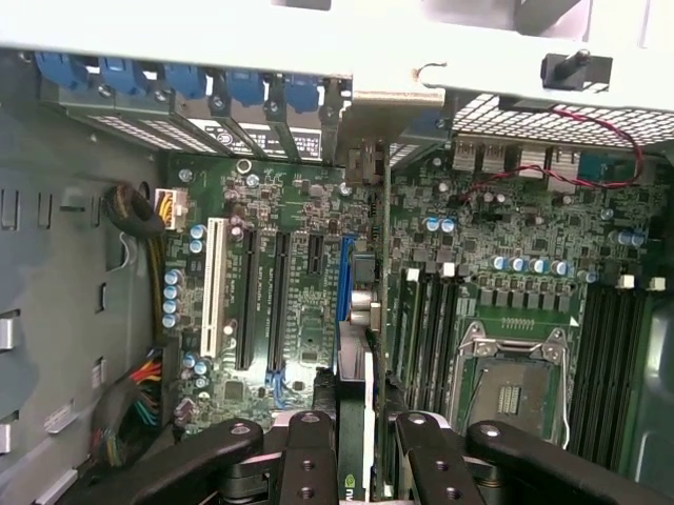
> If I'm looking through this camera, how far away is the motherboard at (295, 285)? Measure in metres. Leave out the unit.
0.265
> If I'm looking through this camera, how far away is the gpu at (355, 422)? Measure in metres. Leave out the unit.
0.125
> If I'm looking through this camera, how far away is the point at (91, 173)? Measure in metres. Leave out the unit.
0.186
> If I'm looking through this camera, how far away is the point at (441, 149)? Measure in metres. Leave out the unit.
0.250
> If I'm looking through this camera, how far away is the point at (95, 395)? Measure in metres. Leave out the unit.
0.206
